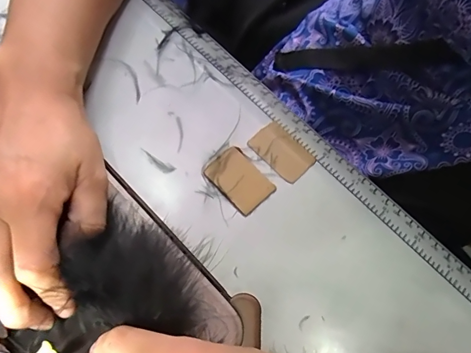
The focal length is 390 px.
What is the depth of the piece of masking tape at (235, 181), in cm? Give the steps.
Edges: (216, 156), (261, 203)
True span ~ 3.9 cm
Span in pixels = sqrt((261 - 216)**2 + (203 - 156)**2) = 65 px
Depth = focal length * true span / span in pixels = 390 * 3.9 / 65 = 23.4 cm
